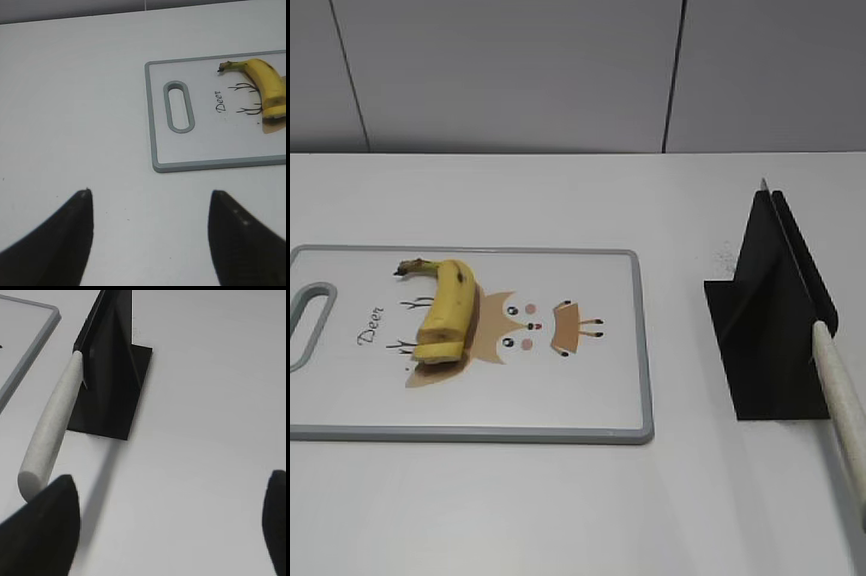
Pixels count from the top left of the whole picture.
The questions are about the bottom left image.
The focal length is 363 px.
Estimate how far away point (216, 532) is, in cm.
36.5
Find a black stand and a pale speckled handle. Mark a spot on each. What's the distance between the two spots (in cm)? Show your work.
Black stand: at (111, 362), depth ≈ 40.0 cm
Pale speckled handle: at (50, 428), depth ≈ 27.4 cm
Difference across the image ≈ 7.4 cm
Depth difference = 40.0 - 27.4 = 12.6 cm
Total distance = √(difference across the image² + depth difference²) = √(7.4² + 12.6²) = 14.6 cm
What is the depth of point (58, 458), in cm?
39.3
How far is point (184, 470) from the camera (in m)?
0.403
